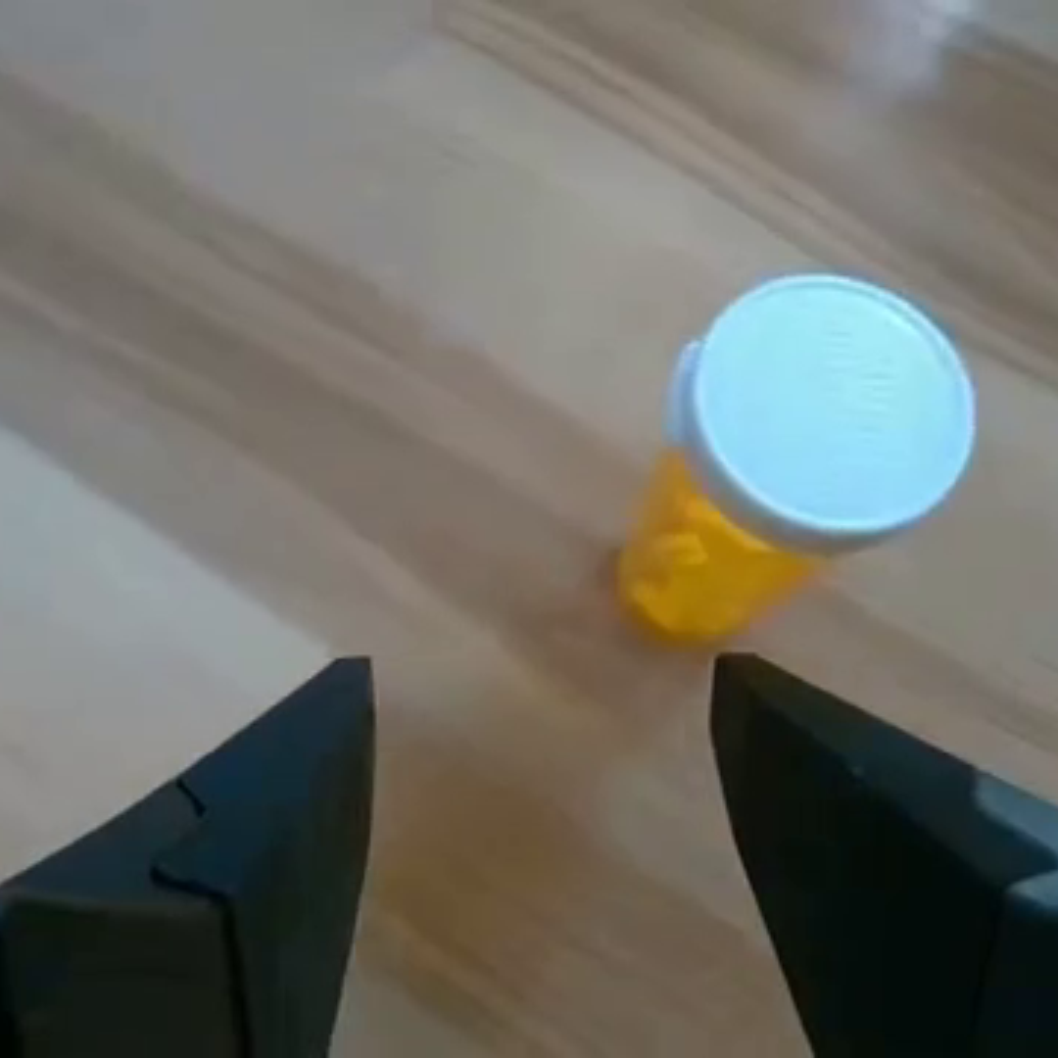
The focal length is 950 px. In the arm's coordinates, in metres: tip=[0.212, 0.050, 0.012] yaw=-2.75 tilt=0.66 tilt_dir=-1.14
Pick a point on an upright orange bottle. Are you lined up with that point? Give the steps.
Upright orange bottle: at (780, 468)
Spot straight below the gripper: (549, 717)
Error right in the picture ≈ 0.018 m
Error up in the picture ≈ 0.014 m
Picture right, in the arm's axes = (cos(yaw), sin(yaw)) = (cos(-2.75), sin(-2.75)) = (-0.924, -0.382)
Picture up, in the arm's axes = (-sin(yaw), cos(yaw)) = (0.382, -0.924)
Move = error right × picture right + error up × picture up = 0.018 × (-0.924, -0.382) + 0.014 × (0.382, -0.924) = (-0.011, -0.020) m
Goal = tip + move = (0.212, 0.050) + (-0.011, -0.020) = (0.201, 0.030) m
Distance to move = √((-0.011)² + (-0.020)²) = 0.023 m
Lined up (within 0.02 m)? 0.023 ≥ 0.02, so no
